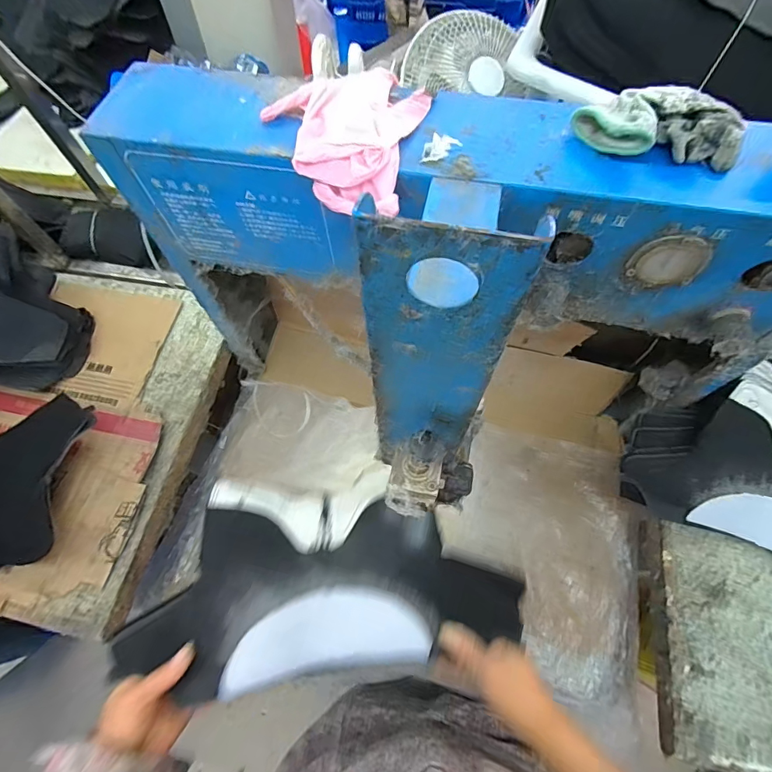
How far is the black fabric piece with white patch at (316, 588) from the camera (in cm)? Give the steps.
Endpoints: (111, 640), (521, 640)
Physical size ≈ 40.1 cm
Size in the image = 521 − 111 = 410 px
Focal length ≈ 420 px
Depth = focal length × physical size / size in the image = 420 × 40.1 / 410 = 41.1 cm
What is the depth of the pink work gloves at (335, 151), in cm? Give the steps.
Endpoints: (260, 113), (428, 113)
Physical size ≈ 14.1 cm
Size in the image = 428 − 260 = 168 px
Depth = focal length × physical size / size in the image = 420 × 14.1 / 168 = 35.2 cm
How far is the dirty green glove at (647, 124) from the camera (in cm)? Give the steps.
Endpoints: (576, 109), (744, 136)
Physical size ≈ 13.0 cm
Size in the image = √((744 − 576)² + (136 − 109)²) = 170 px
Depth = focal length × physical size / size in the image = 420 × 13.0 / 170 = 32.1 cm
